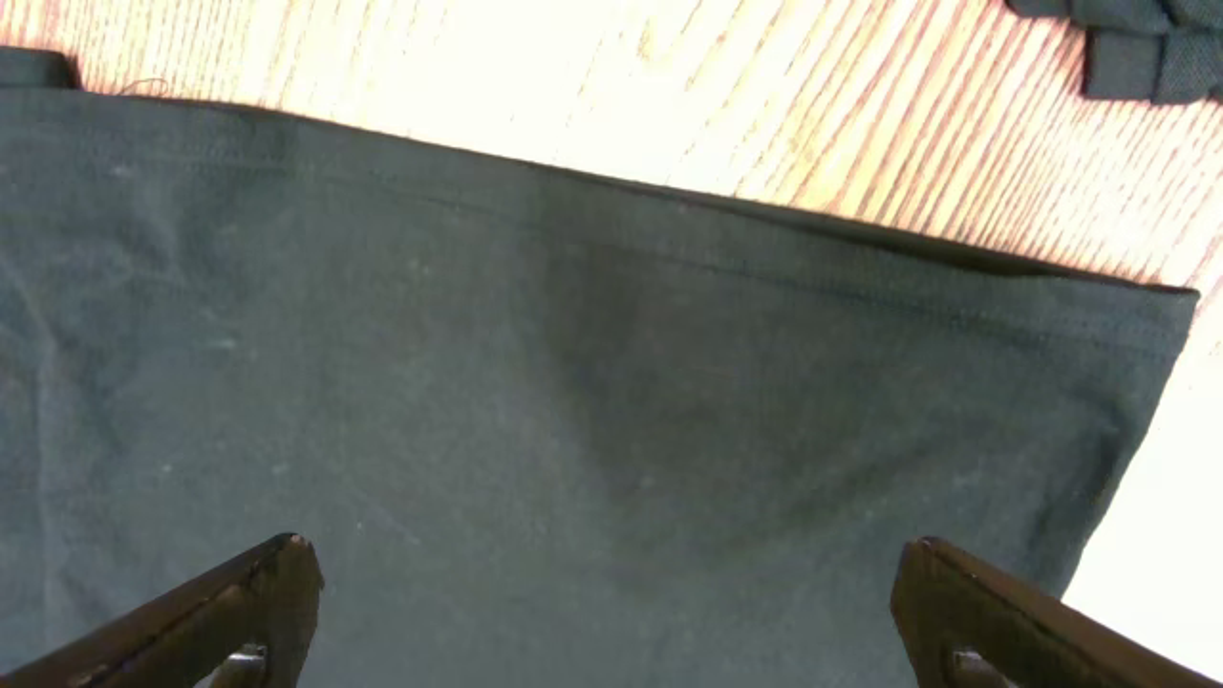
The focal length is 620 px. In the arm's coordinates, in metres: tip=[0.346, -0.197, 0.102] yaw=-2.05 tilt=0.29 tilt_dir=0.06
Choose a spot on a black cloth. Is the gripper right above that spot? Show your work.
Black cloth: at (608, 404)
Going straight down, the gripper lands at: (659, 390)
Error right in the image ≈ -0.016 m
Error up in the image ≈ -0.005 m
Image right, in the arm's axes = (cos(yaw), sin(yaw)) = (cos(-2.05), sin(-2.05)) = (-0.461, -0.887)
Image up, in the arm's axes = (-sin(yaw), cos(yaw)) = (0.887, -0.461)
Move = error right × image right + error up × image up = -0.016 × (-0.461, -0.887) + (-0.005) × (0.887, -0.461) = (0.003, 0.016) m
Target = tip + move = (0.346, -0.197) + (0.003, 0.016) = (0.349, -0.181) m
Length of the move = √(0.003² + 0.016²) = 0.016 m
Lined up (within 0.02 m)? 0.016 < 0.02, so yes
